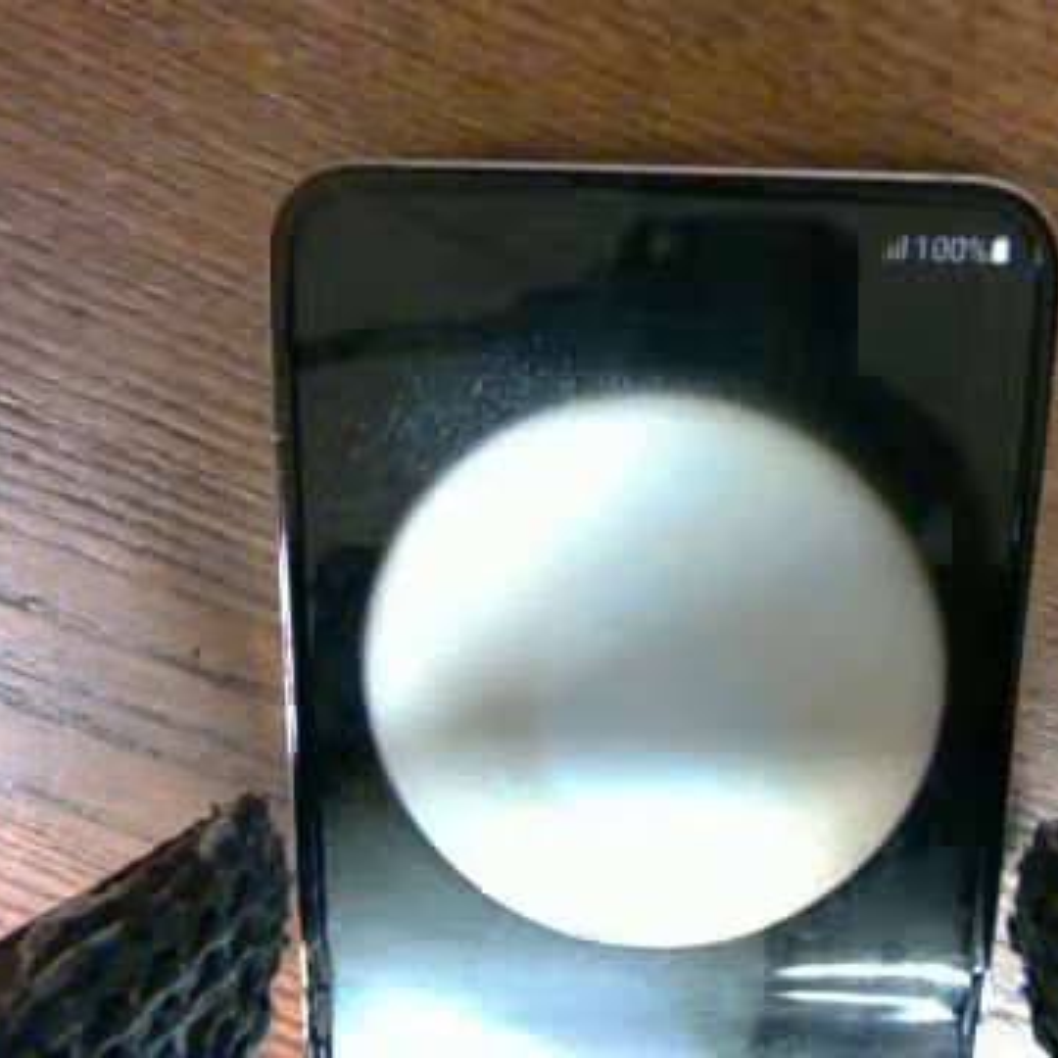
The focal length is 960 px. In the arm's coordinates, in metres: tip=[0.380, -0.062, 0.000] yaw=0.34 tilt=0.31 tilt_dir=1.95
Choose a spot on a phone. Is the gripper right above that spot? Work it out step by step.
Phone: at (830, 304)
Where the gripper would land: (663, 859)
Gap right in the picture ~ 0.016 m
Gap up in the picture ~ 0.056 m
Picture right, in the arm's axes = (cos(yaw), sin(yaw)) = (cos(0.34), sin(0.34)) = (0.943, 0.333)
Picture up, in the arm's axes = (-sin(yaw), cos(yaw)) = (-0.333, 0.943)
Move = gap right * picture right + gap up * picture up = 0.016 * (0.943, 0.333) + 0.056 * (-0.333, 0.943) = (-0.004, 0.058) m
Goal = tip + move = (0.380, -0.062) + (-0.004, 0.058) = (0.376, -0.004) m
Distance to move = sqrt((-0.004)**2 + 0.058**2) = 0.058 m
Lined up (within 0.02 m)? 0.058 >= 0.02, so no
